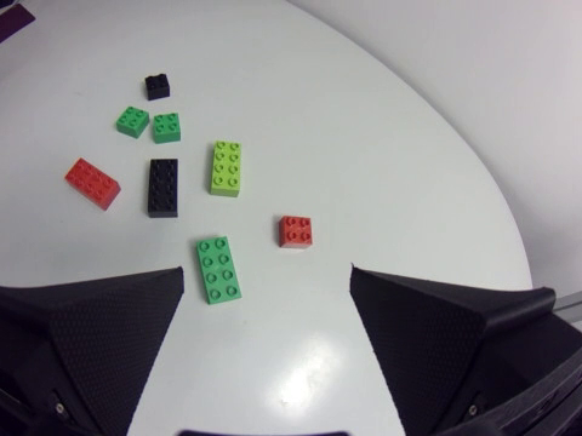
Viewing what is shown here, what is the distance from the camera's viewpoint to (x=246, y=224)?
301 mm

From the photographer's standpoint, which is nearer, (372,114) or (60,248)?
(60,248)

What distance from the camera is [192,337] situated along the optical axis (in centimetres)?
23.9

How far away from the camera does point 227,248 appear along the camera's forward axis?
0.264 m

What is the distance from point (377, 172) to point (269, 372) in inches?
12.18

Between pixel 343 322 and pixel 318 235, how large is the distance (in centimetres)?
10.7

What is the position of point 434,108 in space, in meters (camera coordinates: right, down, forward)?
(0.355, -0.259, 0.568)

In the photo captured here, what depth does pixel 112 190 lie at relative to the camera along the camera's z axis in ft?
0.801

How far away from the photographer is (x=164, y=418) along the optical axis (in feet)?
0.645

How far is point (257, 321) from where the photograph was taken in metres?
0.267

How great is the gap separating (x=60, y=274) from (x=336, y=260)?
1.027ft

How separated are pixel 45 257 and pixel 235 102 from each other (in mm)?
320

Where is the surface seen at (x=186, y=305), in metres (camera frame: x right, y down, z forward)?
(-0.102, 0.088, 0.248)

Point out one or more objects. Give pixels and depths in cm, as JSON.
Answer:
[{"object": "long green brick", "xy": [217, 267], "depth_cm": 25.5}]

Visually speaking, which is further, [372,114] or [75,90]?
[372,114]

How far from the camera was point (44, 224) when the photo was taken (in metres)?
0.216

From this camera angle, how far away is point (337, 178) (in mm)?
368

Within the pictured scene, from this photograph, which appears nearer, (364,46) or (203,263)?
(203,263)
